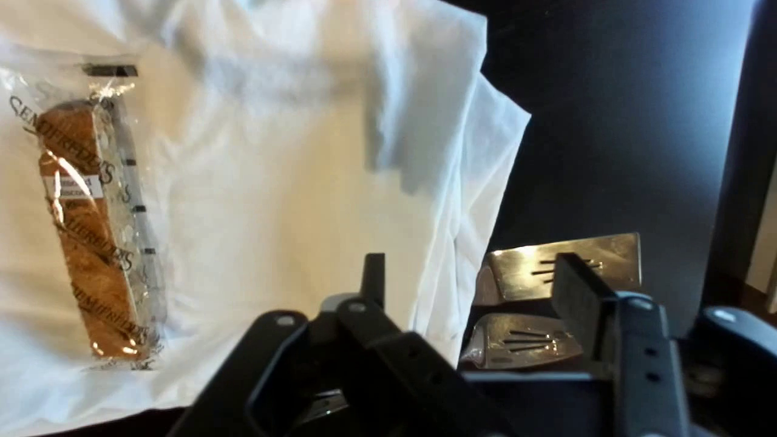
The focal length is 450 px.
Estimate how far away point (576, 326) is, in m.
0.15
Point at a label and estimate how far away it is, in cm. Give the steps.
Pixel: (71, 192)
Edges: (46, 188), (101, 186)
Apparent span = √((101 - 46)² + (188 - 186)²) = 55 px
Physical span ≈ 2.2 cm
Depth = focal length · physical span / apparent span = 450 · 2.2 / 55 = 18.0 cm
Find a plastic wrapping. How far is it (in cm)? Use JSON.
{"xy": [74, 102], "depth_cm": 18.8}
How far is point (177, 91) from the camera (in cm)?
19.7
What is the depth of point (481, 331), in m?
0.34
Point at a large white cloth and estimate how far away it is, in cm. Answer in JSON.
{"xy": [332, 131], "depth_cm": 22.9}
